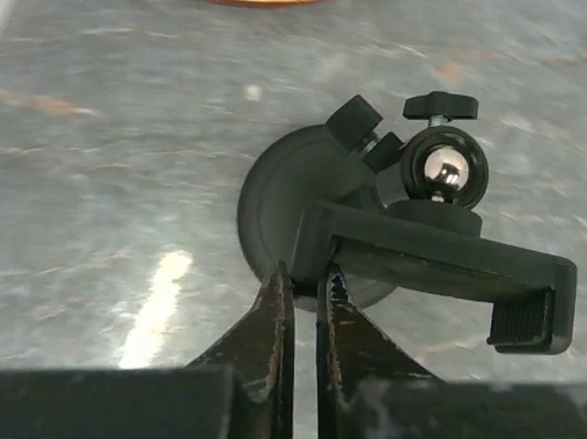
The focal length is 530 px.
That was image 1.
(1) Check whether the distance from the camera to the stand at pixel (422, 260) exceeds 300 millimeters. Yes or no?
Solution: no
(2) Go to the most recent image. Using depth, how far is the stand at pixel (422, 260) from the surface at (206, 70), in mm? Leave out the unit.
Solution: 232
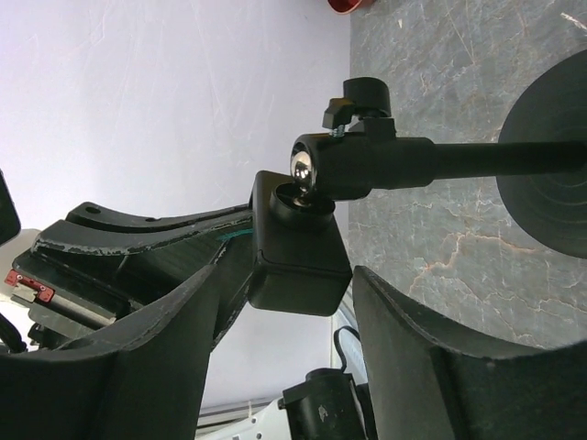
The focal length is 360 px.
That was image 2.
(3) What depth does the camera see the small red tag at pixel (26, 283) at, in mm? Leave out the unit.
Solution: 158
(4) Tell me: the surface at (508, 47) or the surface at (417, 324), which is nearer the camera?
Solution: surface at (417, 324)
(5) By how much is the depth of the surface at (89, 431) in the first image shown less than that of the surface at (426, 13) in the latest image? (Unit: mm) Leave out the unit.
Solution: 309
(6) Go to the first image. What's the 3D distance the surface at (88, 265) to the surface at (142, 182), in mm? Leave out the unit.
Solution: 56
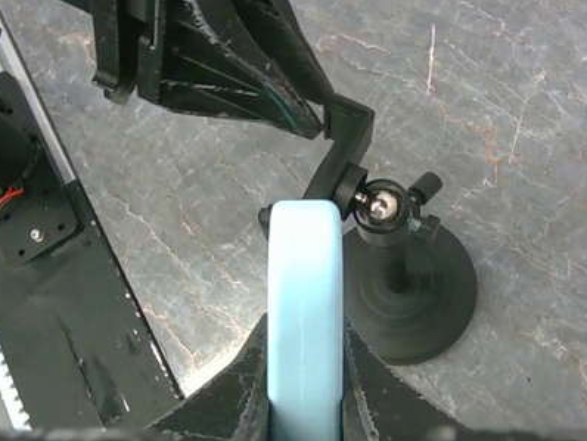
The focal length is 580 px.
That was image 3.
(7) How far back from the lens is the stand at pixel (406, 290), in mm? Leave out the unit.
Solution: 416
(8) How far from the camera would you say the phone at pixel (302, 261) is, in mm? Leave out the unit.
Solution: 95
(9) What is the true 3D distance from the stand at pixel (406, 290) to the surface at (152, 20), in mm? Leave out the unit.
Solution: 268
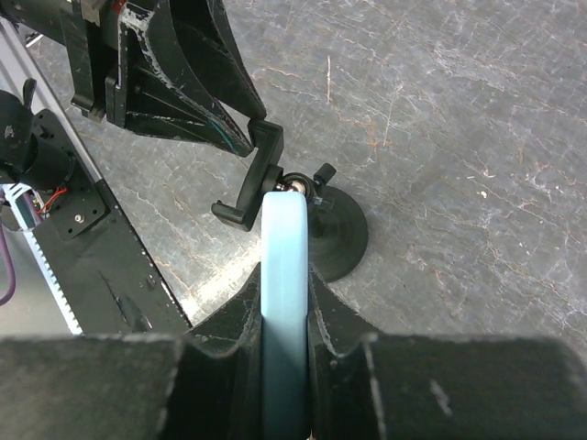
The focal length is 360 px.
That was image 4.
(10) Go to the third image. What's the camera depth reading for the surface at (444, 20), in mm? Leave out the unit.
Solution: 497
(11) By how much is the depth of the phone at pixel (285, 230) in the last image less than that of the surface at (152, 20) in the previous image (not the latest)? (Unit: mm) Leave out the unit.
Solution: 127
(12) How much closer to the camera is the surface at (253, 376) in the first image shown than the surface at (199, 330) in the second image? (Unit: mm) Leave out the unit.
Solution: 34
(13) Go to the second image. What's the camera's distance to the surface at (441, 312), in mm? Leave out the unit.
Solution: 360
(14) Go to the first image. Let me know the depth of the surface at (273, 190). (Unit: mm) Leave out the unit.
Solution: 304
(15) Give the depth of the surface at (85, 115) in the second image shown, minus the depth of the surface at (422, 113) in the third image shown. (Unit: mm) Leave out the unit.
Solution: 72
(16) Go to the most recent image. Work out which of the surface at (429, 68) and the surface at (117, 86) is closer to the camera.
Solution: surface at (117, 86)
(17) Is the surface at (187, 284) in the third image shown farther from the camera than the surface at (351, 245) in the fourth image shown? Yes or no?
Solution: yes
